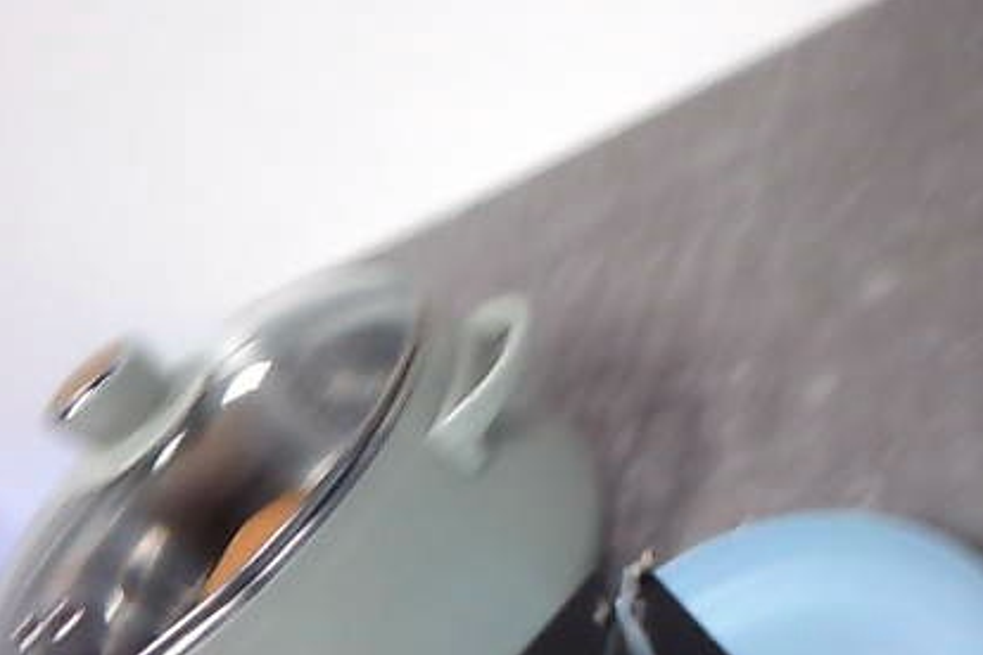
<question>Side offset from my fingertips to the plate at x=889, y=653? Roughly is fine.</question>
<answer>Right by 86 mm.</answer>
<question>How much reach is still needed along the approach axis to get level with the steamer at x=390, y=558? Roughly is fine.</question>
<answer>Approximately 201 mm.</answer>
<question>Is the plate at x=889, y=653 still farther away than 320 mm along the line the tool tip is pointing?</question>
<answer>No.</answer>
